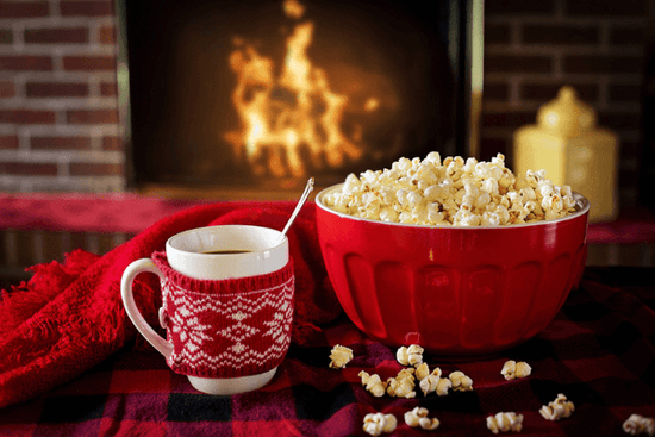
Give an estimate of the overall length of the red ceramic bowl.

0.7 ft.

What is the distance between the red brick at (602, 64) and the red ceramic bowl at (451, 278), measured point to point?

4.6 ft.

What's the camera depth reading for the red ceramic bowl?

2.8 ft.

